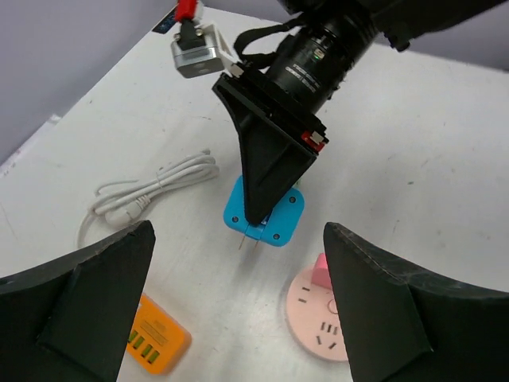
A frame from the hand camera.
Hit the orange power strip sideways toward the nearest side edge of the frame. Which way is that, left or right? -> left
Suppose the camera were aimed squarely at the orange power strip. Which way, left or right, should it pan to center the round pink socket? -> right
